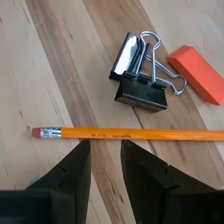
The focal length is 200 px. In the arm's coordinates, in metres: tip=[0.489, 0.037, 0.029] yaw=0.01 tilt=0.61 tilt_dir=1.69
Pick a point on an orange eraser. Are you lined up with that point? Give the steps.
Orange eraser: pixel (200, 73)
Going straight down, the gripper lands at: (109, 151)
Gap right in the picture ≈ 0.068 m
Gap up in the picture ≈ 0.055 m
Picture right, in the arm's axes = (cos(yaw), sin(yaw)) = (cos(0.01), sin(0.01)) = (1.000, 0.010)
Picture up, in the arm's axes = (-sin(yaw), cos(yaw)) = (-0.010, 1.000)
Move = gap right × picture right + gap up × picture up = 0.068 × (1.000, 0.010) + 0.055 × (-0.010, 1.000) = (0.067, 0.056) m
Target = tip + move = (0.489, 0.037) + (0.067, 0.056) = (0.556, 0.093) m
Length of the move = √(0.067² + 0.056²) = 0.087 m
Lined up (within 0.02 m)? 0.087 ≥ 0.02, so no
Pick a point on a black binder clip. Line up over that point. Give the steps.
Black binder clip: pixel (139, 74)
Going straight down, the gripper lands at: (109, 151)
Gap right in the picture ≈ 0.023 m
Gap up in the picture ≈ 0.053 m
Picture right, in the arm's axes = (cos(yaw), sin(yaw)) = (cos(0.01), sin(0.01)) = (1.000, 0.010)
Picture up, in the arm's axes = (-sin(yaw), cos(yaw)) = (-0.010, 1.000)
Move = gap right × picture right + gap up × picture up = 0.023 × (1.000, 0.010) + 0.053 × (-0.010, 1.000) = (0.022, 0.053) m
Target = tip + move = (0.489, 0.037) + (0.022, 0.053) = (0.511, 0.090) m
Length of the move = √(0.022² + 0.053²) = 0.057 m
Lined up to begin with (within 0.02 m)? 0.057 ≥ 0.02, so no
